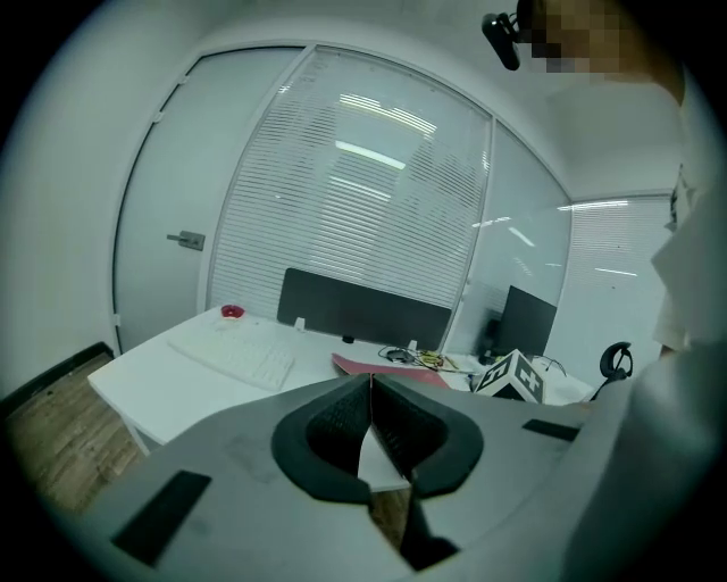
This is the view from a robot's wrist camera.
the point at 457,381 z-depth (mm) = 593
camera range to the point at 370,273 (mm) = 749
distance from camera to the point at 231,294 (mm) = 644
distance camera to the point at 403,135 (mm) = 661
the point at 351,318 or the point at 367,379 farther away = point at 351,318
